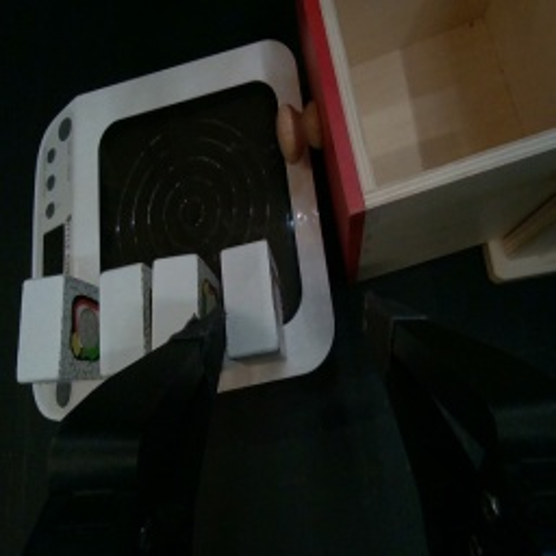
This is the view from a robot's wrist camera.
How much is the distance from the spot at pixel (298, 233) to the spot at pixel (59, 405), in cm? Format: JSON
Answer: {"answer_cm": 15.1}
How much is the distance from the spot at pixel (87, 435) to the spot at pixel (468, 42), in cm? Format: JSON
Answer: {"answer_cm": 25.3}
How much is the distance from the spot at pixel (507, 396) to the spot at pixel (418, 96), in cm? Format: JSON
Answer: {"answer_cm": 17.6}
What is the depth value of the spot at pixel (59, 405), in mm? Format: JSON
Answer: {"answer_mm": 188}
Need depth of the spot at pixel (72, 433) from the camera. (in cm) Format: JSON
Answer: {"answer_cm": 7.2}
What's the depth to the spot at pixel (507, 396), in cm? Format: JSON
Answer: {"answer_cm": 7.4}
